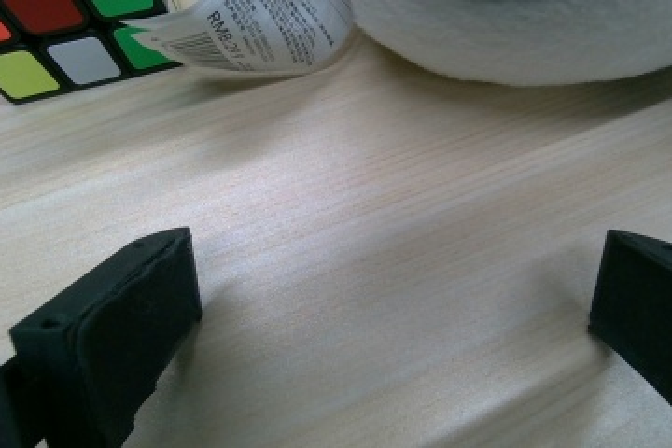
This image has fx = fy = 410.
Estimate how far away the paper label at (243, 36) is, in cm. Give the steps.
Physical span ≈ 6.0 cm
Endpoints: (135, 36), (348, 36)
Span in the image = 348 - 135 = 213 px
Distance = focal length * physical span / span in the image = 410 * 6.0 / 213 = 11.5 cm
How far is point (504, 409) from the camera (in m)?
0.09
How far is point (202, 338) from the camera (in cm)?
9.5
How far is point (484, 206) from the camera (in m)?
0.11
